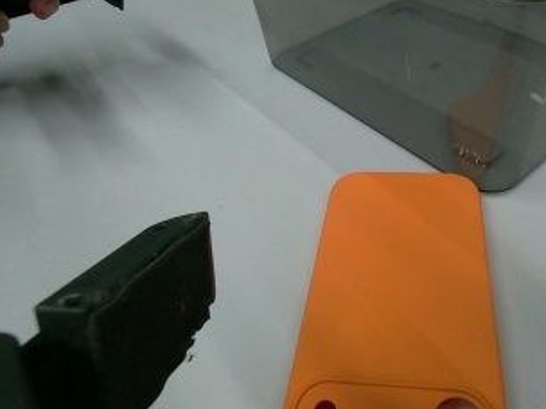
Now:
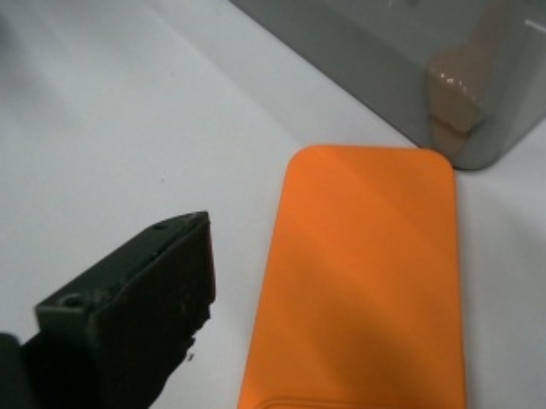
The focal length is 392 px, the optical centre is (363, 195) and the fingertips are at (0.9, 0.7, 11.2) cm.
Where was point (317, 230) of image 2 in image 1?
[358, 240]
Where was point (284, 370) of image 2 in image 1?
[330, 355]
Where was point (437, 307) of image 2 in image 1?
[470, 300]
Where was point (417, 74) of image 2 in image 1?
[441, 119]
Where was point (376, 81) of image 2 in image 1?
[407, 125]
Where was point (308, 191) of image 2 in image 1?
[349, 208]
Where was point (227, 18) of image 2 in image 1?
[278, 83]
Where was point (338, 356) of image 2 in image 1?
[380, 343]
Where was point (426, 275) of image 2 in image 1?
[459, 274]
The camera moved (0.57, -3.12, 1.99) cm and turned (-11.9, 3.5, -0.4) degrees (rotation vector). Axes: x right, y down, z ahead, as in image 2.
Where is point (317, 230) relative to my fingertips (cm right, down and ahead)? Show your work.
In image 1: (358, 240)
Lens distortion: small
Corrected for the turn = (358, 240) rotated by (11.9, -3.5, 0.4) degrees = (334, 158)
Disparity in y = 158 - 230 = -72 px
Pixels from centre = 158 - 195 = -37 px
Depth = (focal length × move down - pixels from centre × move ahead) / disparity = (392 × (-3.12) - (-37) × 1.99) / (-72) = (-1223.04 - (-73.63)) / (-72) = -1149.41 / (-72) = 16.0 cm
Right of the camera = (x - centre x) × depth / focal length = (317 - 363) × 16.0 / 392 = -1.9 cm
Down from the camera = (y - centre y) × depth / focal length = (230 - 195) × 16.0 / 392 = 1.4 cm
From the fingertips = (right, down, depth) - fingertips = (-1.9, 1.4, 16.0) - (0.9, 0.7, 11.2) = (-2.8, 0.7, 4.8) cm
Between the fingers? no
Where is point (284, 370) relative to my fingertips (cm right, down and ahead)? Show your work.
In image 1: (330, 355)
Lens distortion: small
Corrected for the turn = (330, 355) rotated by (11.9, -3.5, 0.4) degrees = (308, 267)
Disparity in y = 267 - 370 = -103 px
Pixels from centre = 267 - 195 = 72 px
Depth = (focal length × move down - pixels from centre × move ahead) / disparity = (392 × (-3.12) - 72 × 1.99) / (-103) = (-1223.04 - 143.28) / (-103) = -1366.32 / (-103) = 13.3 cm
Right of the camera = (x - centre x) × depth / focal length = (284 - 363) × 13.3 / 392 = -2.7 cm
Down from the camera = (y - centre y) × depth / focal length = (370 - 195) × 13.3 / 392 = 5.9 cm
From the fingertips = (right, down, depth) - fingertips = (-2.7, 5.9, 13.3) - (0.9, 0.7, 11.2) = (-3.6, 5.2, 2.1) cm
Between the fingers? no
